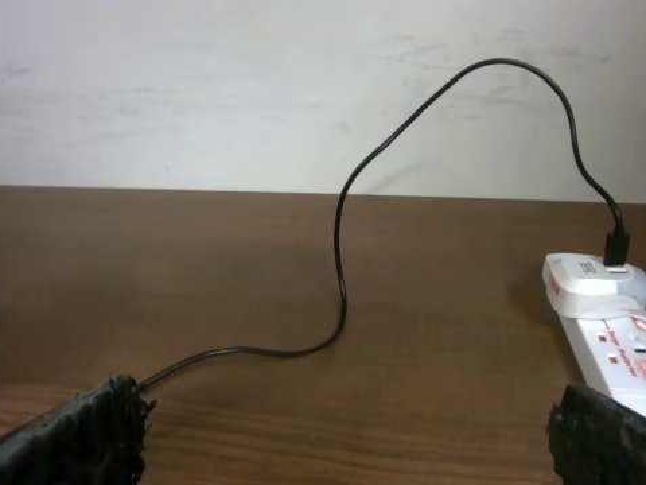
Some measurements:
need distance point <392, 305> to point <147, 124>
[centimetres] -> 44.6 cm.
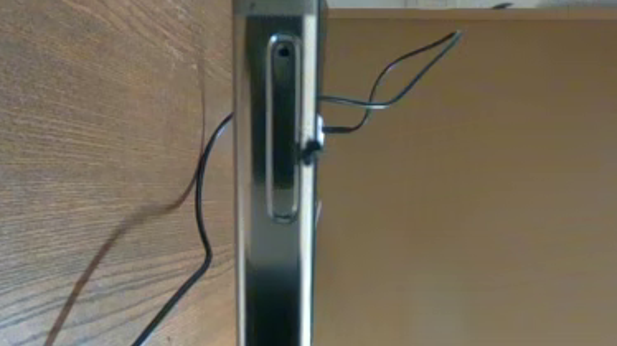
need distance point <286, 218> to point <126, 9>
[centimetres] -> 26.4 cm.
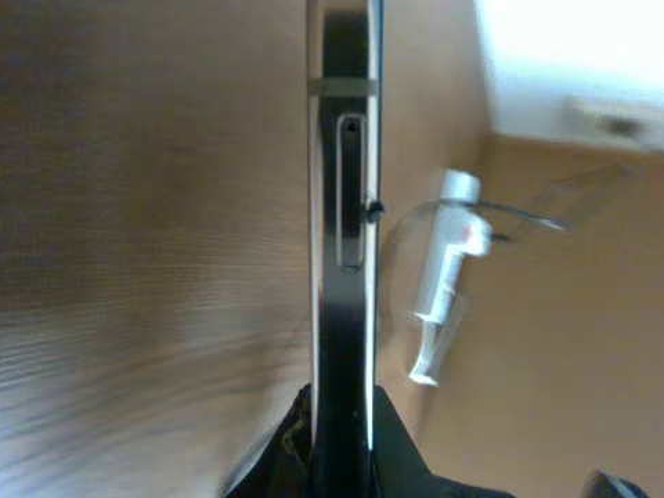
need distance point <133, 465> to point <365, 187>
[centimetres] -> 16.0 cm.
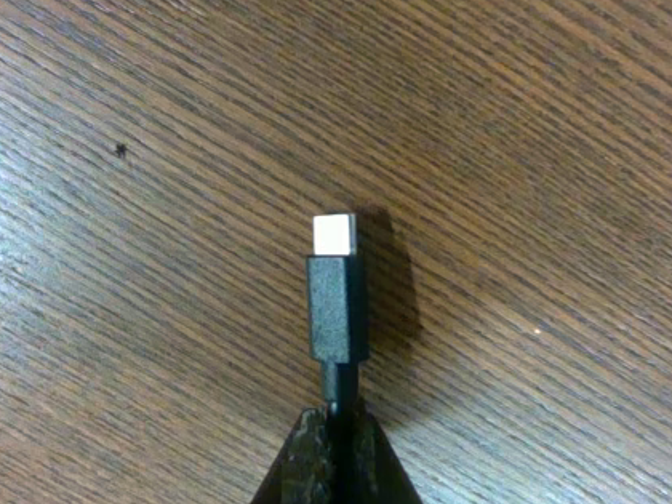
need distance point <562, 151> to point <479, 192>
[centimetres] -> 1.6 cm.
